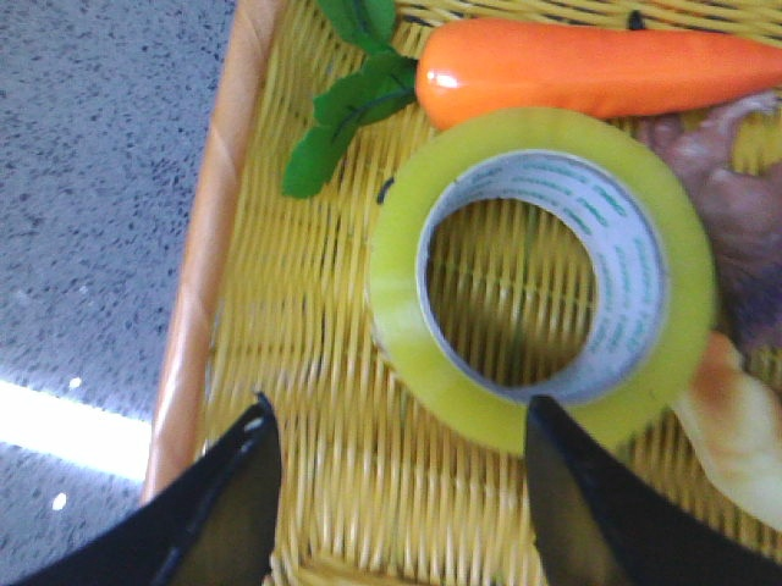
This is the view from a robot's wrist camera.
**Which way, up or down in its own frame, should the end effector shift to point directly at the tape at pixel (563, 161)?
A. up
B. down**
A

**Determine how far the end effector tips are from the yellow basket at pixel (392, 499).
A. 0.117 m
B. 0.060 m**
A

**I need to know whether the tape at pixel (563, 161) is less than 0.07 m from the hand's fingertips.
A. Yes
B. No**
B

